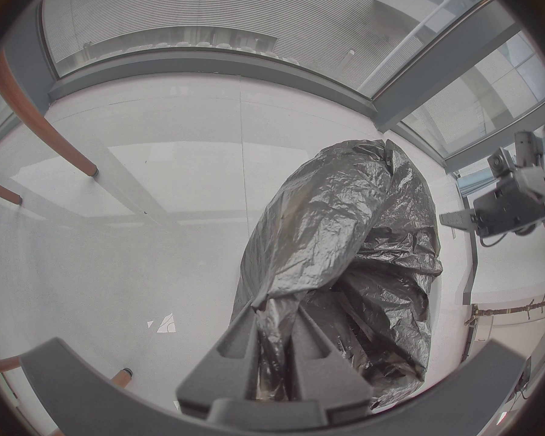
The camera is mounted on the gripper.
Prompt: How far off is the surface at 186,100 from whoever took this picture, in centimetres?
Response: approximately 32.8 cm

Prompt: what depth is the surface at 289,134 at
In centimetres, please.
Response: approximately 40.8 cm

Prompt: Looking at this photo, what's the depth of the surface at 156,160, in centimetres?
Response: approximately 27.3 cm

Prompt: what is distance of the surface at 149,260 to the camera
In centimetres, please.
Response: approximately 23.0 cm

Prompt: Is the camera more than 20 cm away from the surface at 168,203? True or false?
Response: true

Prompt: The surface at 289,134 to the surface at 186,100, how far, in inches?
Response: approximately 12.0 in

